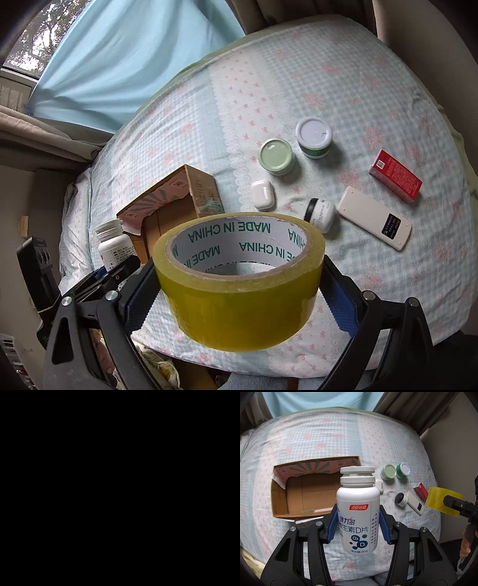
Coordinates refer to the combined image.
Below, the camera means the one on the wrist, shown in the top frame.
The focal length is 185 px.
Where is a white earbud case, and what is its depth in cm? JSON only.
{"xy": [263, 193], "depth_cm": 32.9}
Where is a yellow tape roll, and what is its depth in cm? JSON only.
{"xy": [239, 285], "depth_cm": 6.6}
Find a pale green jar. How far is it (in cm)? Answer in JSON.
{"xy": [276, 156], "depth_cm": 29.9}
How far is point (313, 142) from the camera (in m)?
0.260
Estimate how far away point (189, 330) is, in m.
0.077
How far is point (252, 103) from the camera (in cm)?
36.1
